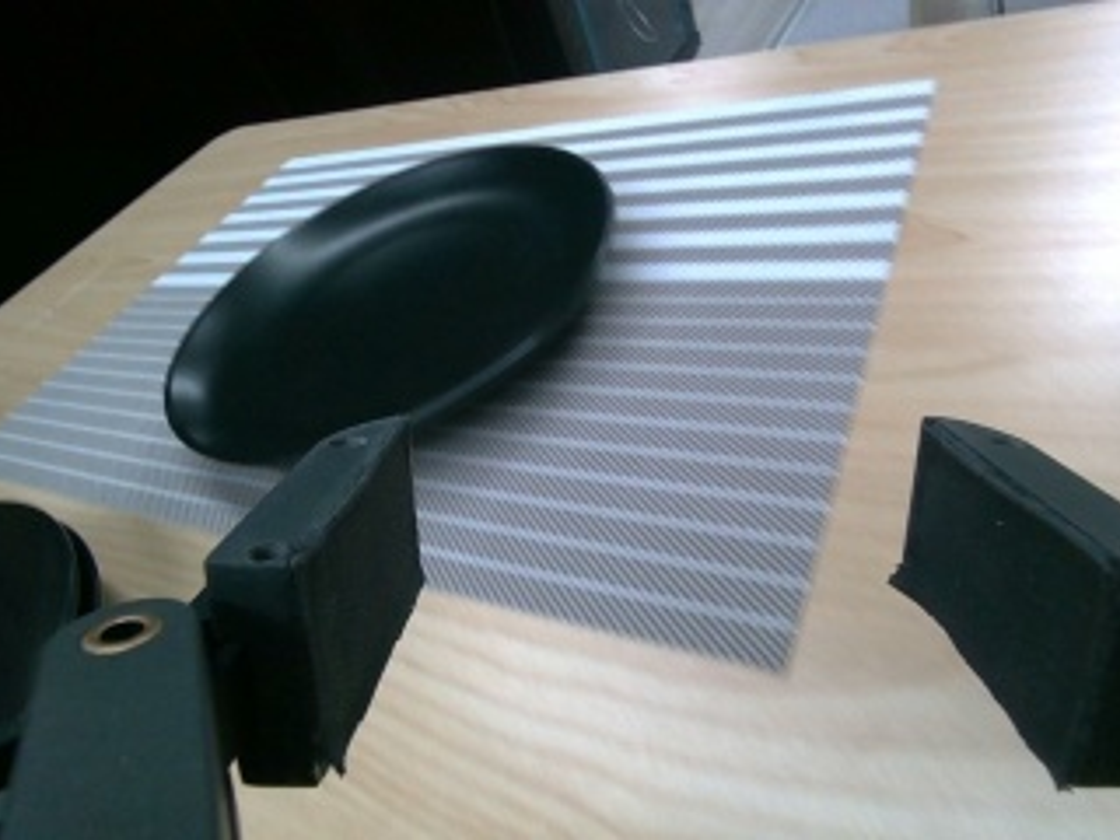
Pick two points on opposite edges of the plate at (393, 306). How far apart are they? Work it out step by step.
Physical size ~ 20.8 cm
Edge pixels: (168, 419), (610, 198)
Apparent size = sqrt((610 - 168)**2 + (419 - 198)**2) = 494 px
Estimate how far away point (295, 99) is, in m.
1.441
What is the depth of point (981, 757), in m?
0.160
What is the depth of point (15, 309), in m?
0.547
